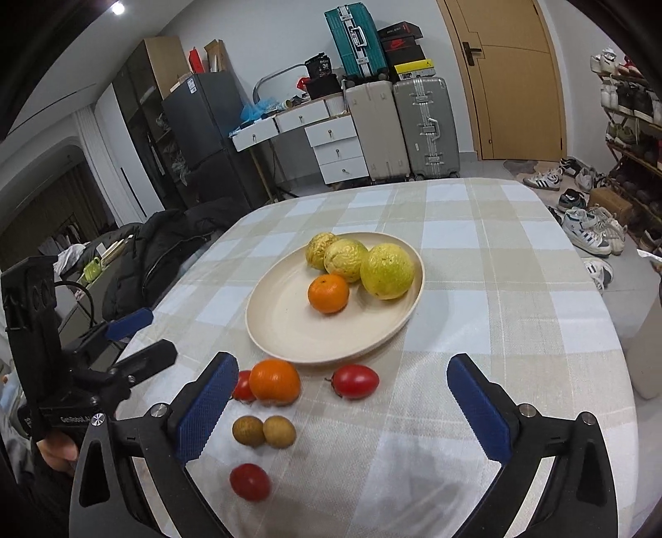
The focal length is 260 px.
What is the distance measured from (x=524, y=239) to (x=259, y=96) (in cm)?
323.2

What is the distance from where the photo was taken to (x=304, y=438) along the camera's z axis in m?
0.198

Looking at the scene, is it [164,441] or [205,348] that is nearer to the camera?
[164,441]

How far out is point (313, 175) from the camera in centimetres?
298.9

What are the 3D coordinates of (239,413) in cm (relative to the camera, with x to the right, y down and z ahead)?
(-11.1, 13.6, 23.4)

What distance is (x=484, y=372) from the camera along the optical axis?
0.196 meters

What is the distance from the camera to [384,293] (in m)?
0.268

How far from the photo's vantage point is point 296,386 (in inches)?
8.64

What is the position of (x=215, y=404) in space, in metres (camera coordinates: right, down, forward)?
(-0.050, 0.047, 0.084)

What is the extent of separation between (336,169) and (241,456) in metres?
2.327

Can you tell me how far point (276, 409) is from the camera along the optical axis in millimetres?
227

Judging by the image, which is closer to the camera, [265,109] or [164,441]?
[164,441]

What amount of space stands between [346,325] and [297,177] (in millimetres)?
3224

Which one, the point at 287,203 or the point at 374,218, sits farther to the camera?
the point at 287,203

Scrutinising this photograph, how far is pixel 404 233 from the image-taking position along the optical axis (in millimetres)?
401

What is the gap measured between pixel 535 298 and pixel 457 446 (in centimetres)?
18.9

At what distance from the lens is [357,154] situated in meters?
1.990

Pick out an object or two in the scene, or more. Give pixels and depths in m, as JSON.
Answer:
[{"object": "cream plate", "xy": [290, 327], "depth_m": 0.308}, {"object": "orange", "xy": [328, 293], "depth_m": 0.286}, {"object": "black jacket", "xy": [166, 248], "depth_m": 0.795}]
